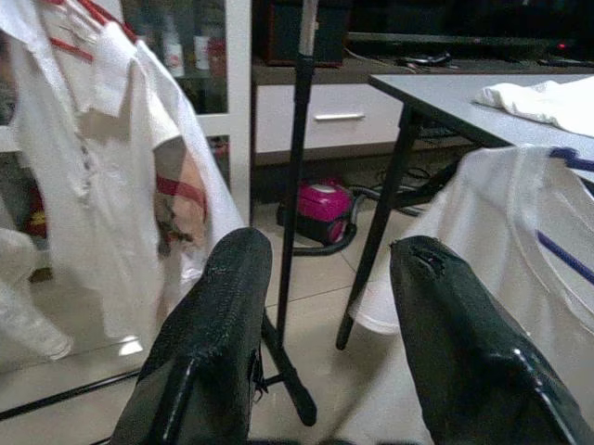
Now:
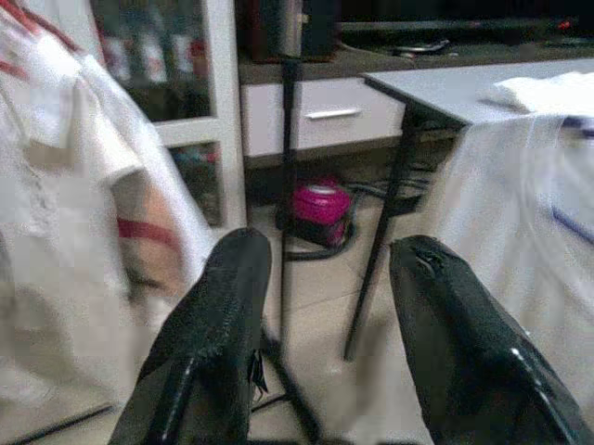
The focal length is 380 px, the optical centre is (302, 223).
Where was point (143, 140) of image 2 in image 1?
[182, 114]
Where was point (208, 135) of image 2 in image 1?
[219, 130]
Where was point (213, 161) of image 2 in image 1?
[222, 155]
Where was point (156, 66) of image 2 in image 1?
[175, 62]
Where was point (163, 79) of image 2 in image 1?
[181, 75]
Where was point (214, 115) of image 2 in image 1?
[227, 111]
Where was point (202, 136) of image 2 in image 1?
[214, 130]
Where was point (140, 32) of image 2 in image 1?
[163, 31]
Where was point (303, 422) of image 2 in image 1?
[298, 402]
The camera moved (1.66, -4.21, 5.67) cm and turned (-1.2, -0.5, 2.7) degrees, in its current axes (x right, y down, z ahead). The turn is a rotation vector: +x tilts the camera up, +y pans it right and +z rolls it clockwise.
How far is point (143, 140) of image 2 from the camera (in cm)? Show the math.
Same point in image 1: (182, 114)
Lens distortion: small
Without the rotation = (182, 114) rotated by (1.2, 0.5, -2.7) degrees = (180, 111)
Shift in x = 180 - 143 = 37 px
Pixels from centre = 180 - 302 = -122 px
Depth = (focal length * move right - pixels from centre * move ahead) / shift = (380 * 1.66 - (-122) * 5.67) / 37 = (630.8 - (-691.74)) / 37 = 1322.54 / 37 = 35.7 cm
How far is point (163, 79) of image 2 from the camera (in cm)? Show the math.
Same point in image 1: (181, 75)
Lens distortion: small
Without the rotation = (181, 75) rotated by (1.2, 0.5, -2.7) degrees = (177, 72)
Shift in x = 177 - 163 = 14 px
Pixels from centre = 177 - 302 = -125 px
Depth = (focal length * move right - pixels from centre * move ahead) / shift = (380 * 1.66 - (-125) * 5.67) / 14 = (630.8 - (-708.75)) / 14 = 1339.55 / 14 = 95.7 cm
